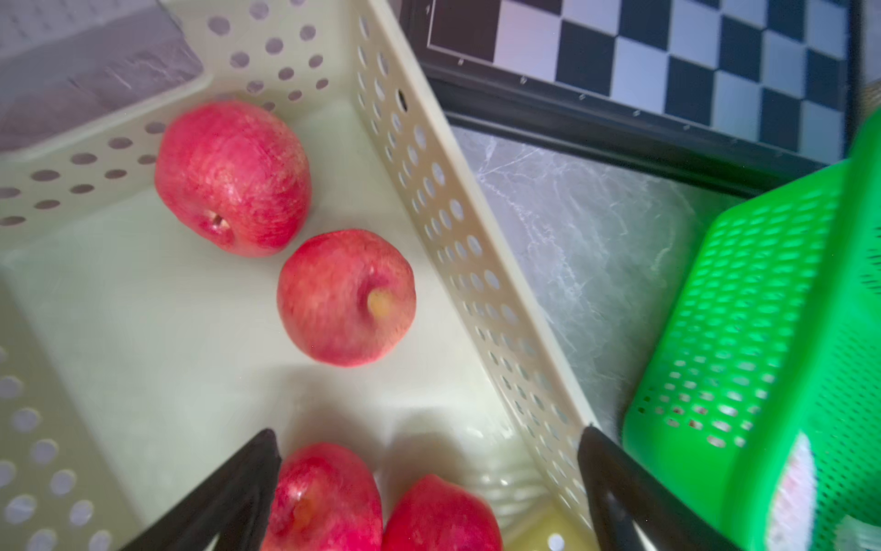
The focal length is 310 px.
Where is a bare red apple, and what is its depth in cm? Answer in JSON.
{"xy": [442, 519], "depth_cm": 14.0}
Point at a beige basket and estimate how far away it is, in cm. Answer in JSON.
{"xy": [151, 360], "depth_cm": 15.9}
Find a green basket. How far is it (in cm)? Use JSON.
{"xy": [763, 370], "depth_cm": 12.9}
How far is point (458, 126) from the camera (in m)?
0.196
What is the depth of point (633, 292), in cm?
21.7
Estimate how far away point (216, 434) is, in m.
0.163
